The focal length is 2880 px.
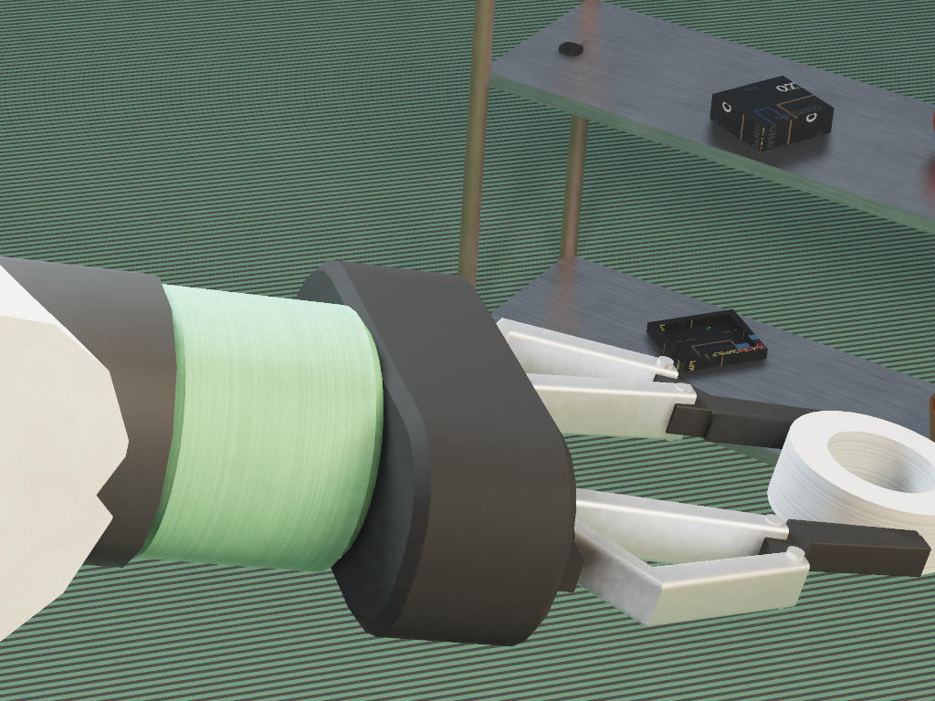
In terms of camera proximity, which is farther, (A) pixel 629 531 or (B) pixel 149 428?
(A) pixel 629 531

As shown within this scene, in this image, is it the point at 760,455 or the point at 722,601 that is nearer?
the point at 722,601

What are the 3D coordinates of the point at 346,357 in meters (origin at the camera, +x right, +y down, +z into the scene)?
(-0.029, 0.002, 0.701)

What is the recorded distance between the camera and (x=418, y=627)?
692mm

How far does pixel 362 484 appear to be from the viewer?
2.288ft

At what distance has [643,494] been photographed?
2.679 meters

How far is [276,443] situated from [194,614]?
71.55 inches

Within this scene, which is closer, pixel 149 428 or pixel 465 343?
pixel 149 428

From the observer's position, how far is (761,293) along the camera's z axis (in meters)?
3.007

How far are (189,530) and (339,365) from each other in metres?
0.054

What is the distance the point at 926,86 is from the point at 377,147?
0.690 metres

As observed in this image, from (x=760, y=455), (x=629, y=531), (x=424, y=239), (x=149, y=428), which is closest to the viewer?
(x=149, y=428)

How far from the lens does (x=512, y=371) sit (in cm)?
72.1

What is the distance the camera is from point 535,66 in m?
2.733

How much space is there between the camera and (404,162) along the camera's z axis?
3.209m

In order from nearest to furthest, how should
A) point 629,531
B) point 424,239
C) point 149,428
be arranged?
point 149,428, point 629,531, point 424,239

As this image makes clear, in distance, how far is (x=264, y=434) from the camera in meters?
0.686

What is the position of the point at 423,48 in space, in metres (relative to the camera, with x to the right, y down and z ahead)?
(-0.053, -0.362, 3.456)

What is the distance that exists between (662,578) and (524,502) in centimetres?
4.1

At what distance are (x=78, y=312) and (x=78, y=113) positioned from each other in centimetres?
262.3

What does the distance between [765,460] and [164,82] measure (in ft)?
3.183

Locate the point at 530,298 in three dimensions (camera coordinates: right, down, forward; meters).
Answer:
(0.064, -0.054, 2.944)

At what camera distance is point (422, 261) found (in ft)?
9.918
